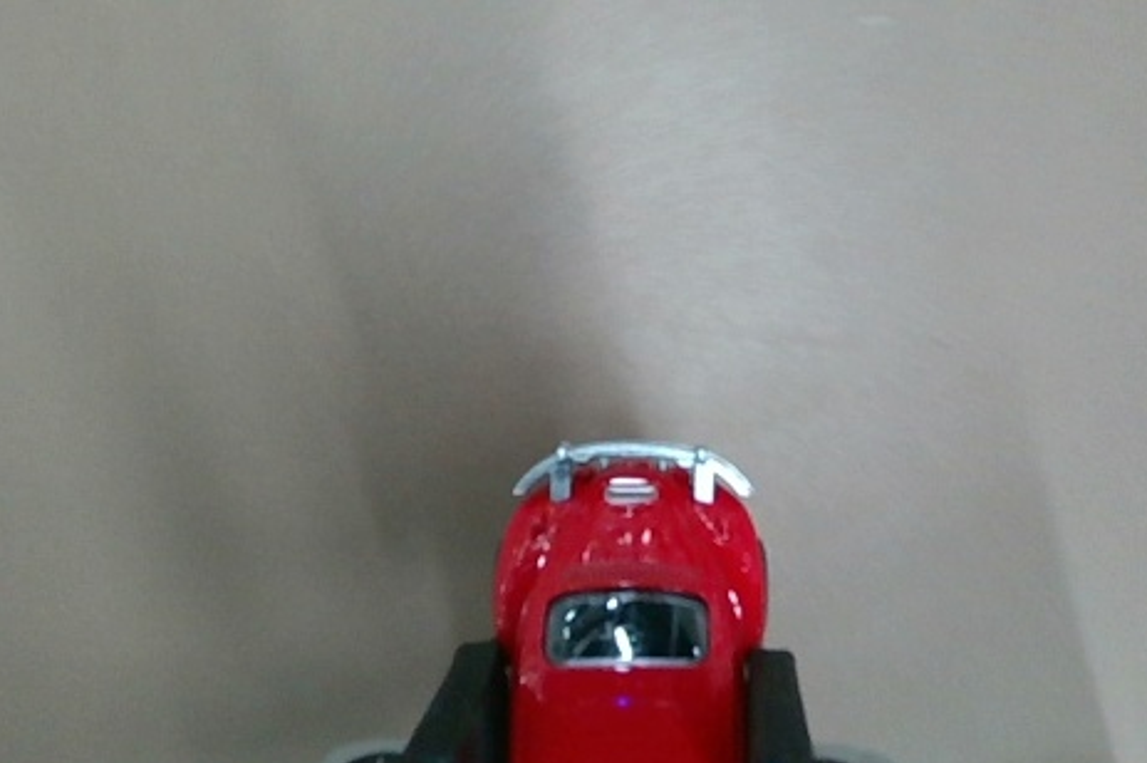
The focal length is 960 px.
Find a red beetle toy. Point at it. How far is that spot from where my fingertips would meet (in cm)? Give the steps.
Where the fingertips would meet: at (631, 707), depth ~ 16.4 cm
Red beetle toy: at (630, 714), depth ~ 14.0 cm
Forward = object depth - fingertip depth = 14.0 - 16.4 = -2.4 cm
Right of the fingertips ~ 0.1 cm
Down from the fingertips ~ -0.7 cm
Total distance = sqrt(forward**2 + right**2 + down**2) = sqrt((-2.4)**2 + 0.1**2 + (-0.7)**2) = 2.5 cm
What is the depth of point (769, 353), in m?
0.24
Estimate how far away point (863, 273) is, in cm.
23.9
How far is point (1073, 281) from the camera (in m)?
0.25
